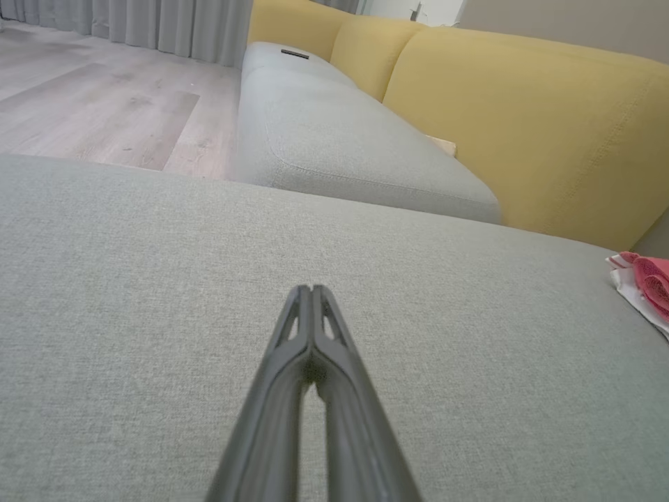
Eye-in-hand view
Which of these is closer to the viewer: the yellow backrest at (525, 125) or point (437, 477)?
Closer: point (437, 477)
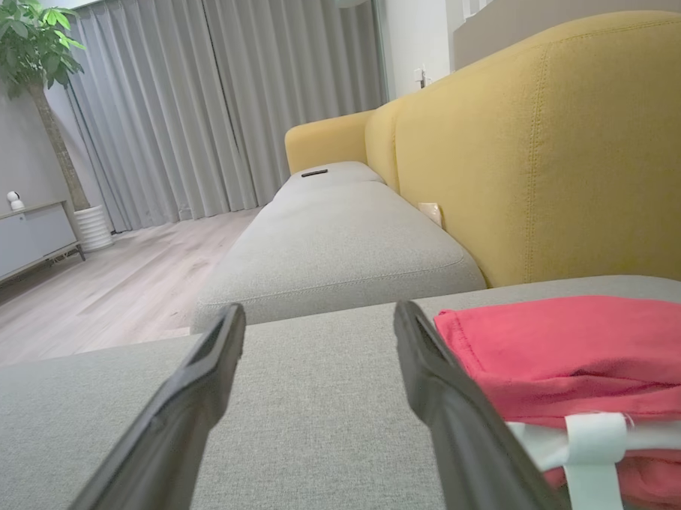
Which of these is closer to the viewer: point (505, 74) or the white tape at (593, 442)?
Closer: the white tape at (593, 442)
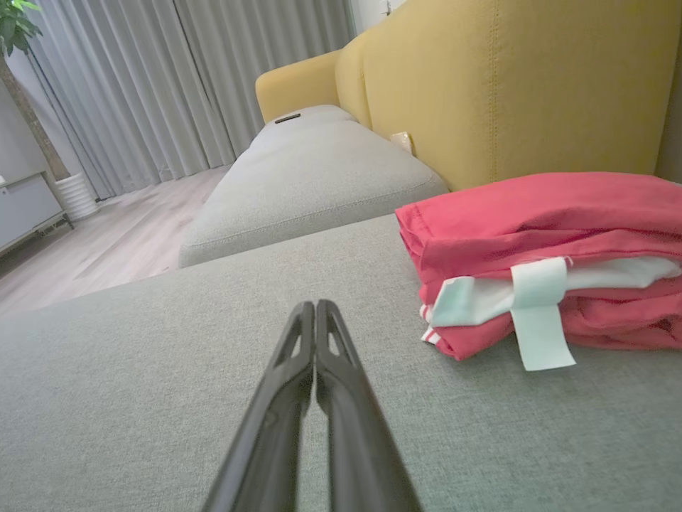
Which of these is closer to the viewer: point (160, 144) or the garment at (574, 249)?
Closer: the garment at (574, 249)
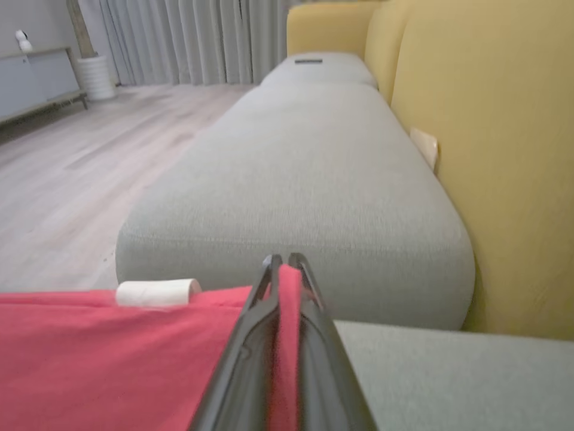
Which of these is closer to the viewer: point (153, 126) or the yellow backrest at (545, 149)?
Closer: the yellow backrest at (545, 149)
